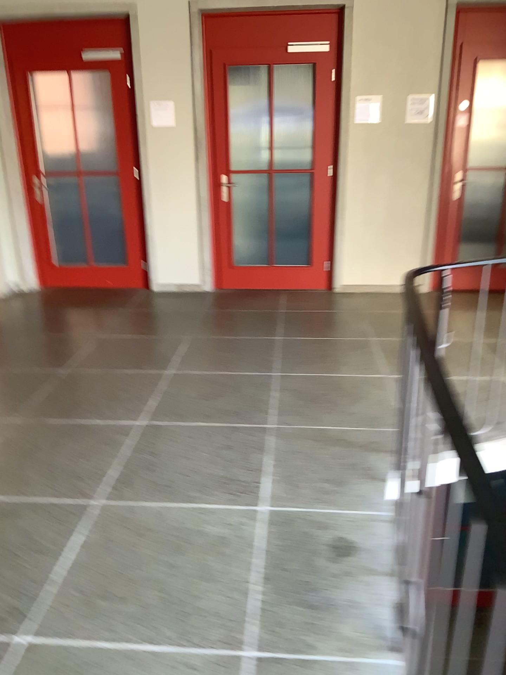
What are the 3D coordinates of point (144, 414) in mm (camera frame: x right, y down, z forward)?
(-594, 427, 3062)

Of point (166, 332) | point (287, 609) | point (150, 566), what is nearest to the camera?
point (287, 609)

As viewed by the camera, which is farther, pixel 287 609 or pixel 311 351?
pixel 311 351

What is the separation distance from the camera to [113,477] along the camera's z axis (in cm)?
249

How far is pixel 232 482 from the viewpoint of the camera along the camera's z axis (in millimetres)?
2441

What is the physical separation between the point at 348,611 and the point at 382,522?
0.47 metres

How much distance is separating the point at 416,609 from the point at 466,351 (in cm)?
267

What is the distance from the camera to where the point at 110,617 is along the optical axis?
1.77m

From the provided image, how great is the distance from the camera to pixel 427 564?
4.31 feet

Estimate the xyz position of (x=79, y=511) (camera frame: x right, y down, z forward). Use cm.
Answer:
(-71, 71, 227)

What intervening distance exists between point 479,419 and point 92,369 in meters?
2.37

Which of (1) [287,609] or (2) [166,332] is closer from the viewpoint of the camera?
(1) [287,609]

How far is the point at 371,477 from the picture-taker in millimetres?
2459

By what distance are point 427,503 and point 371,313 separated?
3.31m

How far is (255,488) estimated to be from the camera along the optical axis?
2.40 meters

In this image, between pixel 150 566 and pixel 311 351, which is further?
pixel 311 351

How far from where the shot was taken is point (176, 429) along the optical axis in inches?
114

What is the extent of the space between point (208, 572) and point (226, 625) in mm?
235

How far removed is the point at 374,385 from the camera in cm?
334

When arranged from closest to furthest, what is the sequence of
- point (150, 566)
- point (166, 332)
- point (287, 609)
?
1. point (287, 609)
2. point (150, 566)
3. point (166, 332)

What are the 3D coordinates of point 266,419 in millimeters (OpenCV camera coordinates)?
(64, 444, 2984)

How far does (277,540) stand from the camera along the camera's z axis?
2.09m

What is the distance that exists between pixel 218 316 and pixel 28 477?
242 cm
